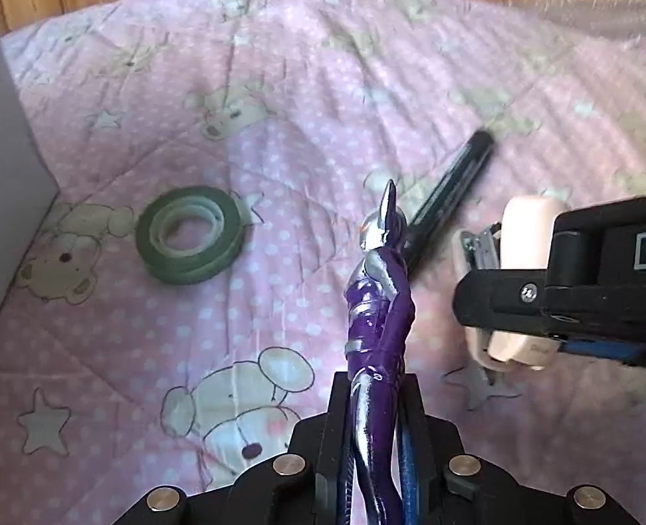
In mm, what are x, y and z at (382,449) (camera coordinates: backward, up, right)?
(-87, -43, 13)

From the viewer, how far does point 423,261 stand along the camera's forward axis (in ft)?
0.579

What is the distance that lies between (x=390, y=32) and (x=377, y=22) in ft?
0.072

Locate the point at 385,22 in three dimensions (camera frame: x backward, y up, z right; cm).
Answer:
(-32.6, 22.0, 5.0)

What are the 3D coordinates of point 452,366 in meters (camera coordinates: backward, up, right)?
(-0.149, -0.040, 0.049)

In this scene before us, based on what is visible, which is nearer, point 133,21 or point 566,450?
point 566,450

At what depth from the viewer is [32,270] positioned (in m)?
0.163

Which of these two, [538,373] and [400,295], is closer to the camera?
[400,295]

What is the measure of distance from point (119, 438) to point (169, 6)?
38.4 cm

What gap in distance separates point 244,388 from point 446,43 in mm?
321

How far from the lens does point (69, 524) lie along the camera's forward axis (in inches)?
4.10

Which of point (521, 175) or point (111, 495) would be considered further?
point (521, 175)

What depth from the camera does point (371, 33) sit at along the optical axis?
0.307 meters

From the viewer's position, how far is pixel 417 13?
1.137ft

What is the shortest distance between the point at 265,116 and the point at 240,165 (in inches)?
1.73

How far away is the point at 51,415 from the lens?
127 millimetres

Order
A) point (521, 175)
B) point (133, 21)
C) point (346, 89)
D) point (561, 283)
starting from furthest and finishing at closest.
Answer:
point (133, 21) > point (346, 89) > point (521, 175) > point (561, 283)

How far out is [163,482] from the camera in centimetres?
11.9

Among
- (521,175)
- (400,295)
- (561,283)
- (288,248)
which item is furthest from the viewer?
(521,175)

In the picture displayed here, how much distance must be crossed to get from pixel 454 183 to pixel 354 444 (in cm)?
14.5

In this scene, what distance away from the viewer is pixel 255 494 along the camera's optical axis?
6.9 centimetres

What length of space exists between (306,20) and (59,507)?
367 millimetres

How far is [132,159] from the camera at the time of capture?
0.205m
